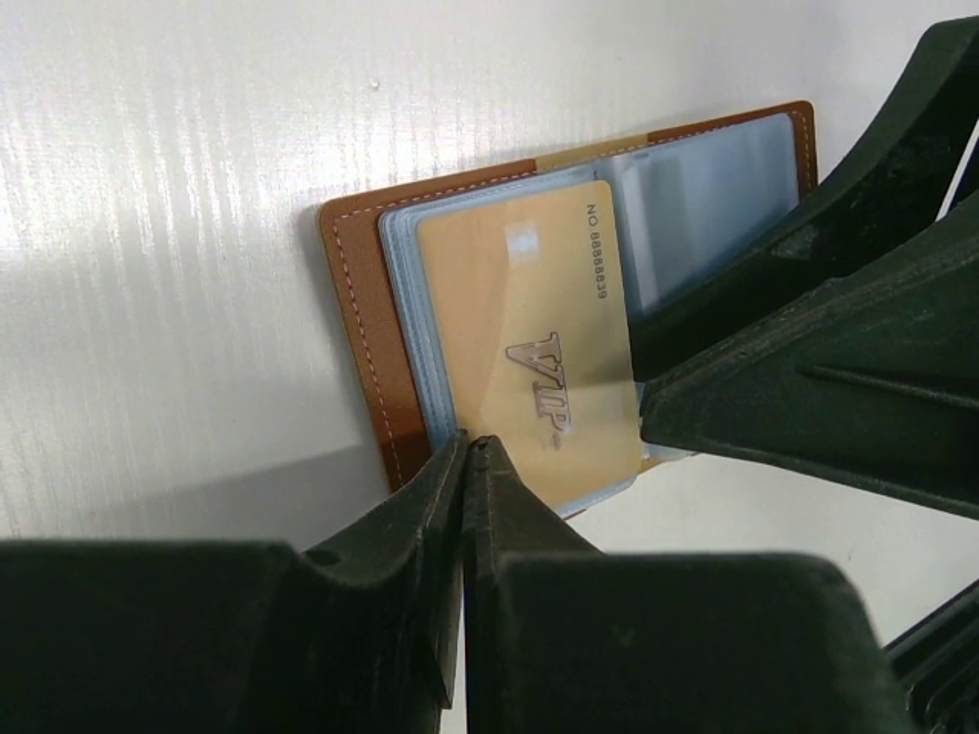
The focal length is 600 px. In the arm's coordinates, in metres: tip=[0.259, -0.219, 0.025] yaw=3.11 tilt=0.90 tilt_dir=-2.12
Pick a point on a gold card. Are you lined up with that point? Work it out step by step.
Gold card: at (522, 271)
Going straight down, the gripper lands at: (467, 449)
Error right in the picture ≈ 0.013 m
Error up in the picture ≈ 0.044 m
Picture right, in the arm's axes = (cos(yaw), sin(yaw)) = (cos(3.11), sin(3.11)) = (-1.000, 0.032)
Picture up, in the arm's axes = (-sin(yaw), cos(yaw)) = (-0.032, -1.000)
Move = error right × picture right + error up × picture up = 0.013 × (-1.000, 0.032) + 0.044 × (-0.032, -1.000) = (-0.014, -0.044) m
Goal = tip + move = (0.259, -0.219) + (-0.014, -0.044) = (0.245, -0.263) m
Length of the move = √((-0.014)² + (-0.044)²) = 0.046 m
Lined up (within 0.02 m)? 0.046 ≥ 0.02, so no
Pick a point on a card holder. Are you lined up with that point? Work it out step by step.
Card holder: at (352, 225)
Going straight down, the gripper lands at: (467, 449)
Error right in the picture ≈ -0.027 m
Error up in the picture ≈ 0.053 m
Picture right, in the arm's axes = (cos(yaw), sin(yaw)) = (cos(3.11), sin(3.11)) = (-1.000, 0.032)
Picture up, in the arm's axes = (-sin(yaw), cos(yaw)) = (-0.032, -1.000)
Move = error right × picture right + error up × picture up = -0.027 × (-1.000, 0.032) + 0.053 × (-0.032, -1.000) = (0.025, -0.054) m
Goal = tip + move = (0.259, -0.219) + (0.025, -0.054) = (0.284, -0.273) m
Length of the move = √(0.025² + (-0.054)²) = 0.060 m
Lined up (within 0.02 m)? 0.060 ≥ 0.02, so no
